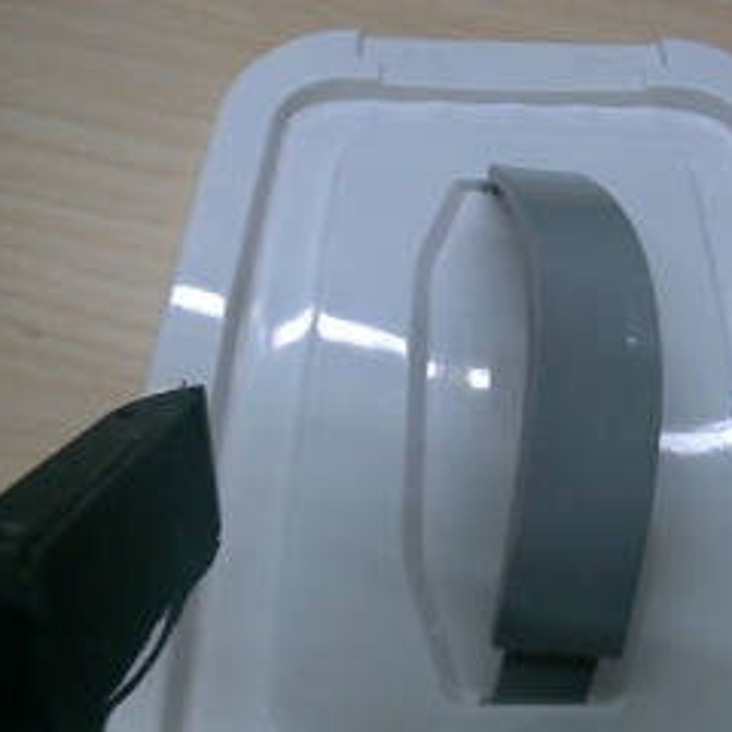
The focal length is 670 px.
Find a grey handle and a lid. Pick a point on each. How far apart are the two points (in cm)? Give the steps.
Grey handle: at (590, 410), depth ≈ 11.4 cm
Lid: at (349, 324), depth ≈ 16.6 cm
Gap across the image ≈ 5.3 cm
Depth gap = 16.6 - 11.4 = 5.2 cm
Total distance = √(gap across the image² + depth gap²) = √(5.3² + 5.2²) = 7.4 cm
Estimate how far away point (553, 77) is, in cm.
20.1
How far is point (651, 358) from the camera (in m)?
0.118
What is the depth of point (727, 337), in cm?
16.8
